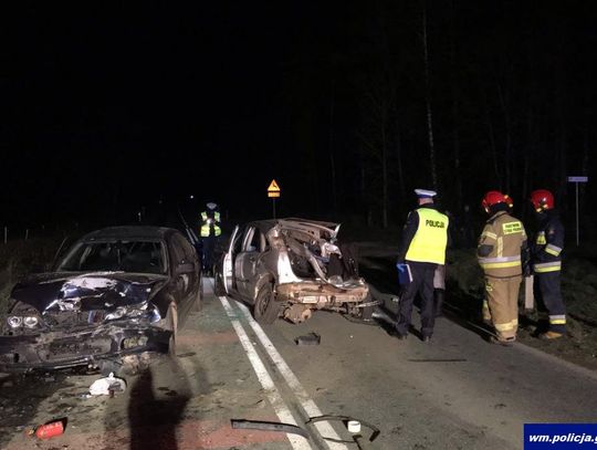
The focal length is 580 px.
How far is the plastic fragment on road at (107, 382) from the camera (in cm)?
574.6
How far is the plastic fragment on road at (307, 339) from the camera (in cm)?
766.0
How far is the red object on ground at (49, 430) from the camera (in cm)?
472.9
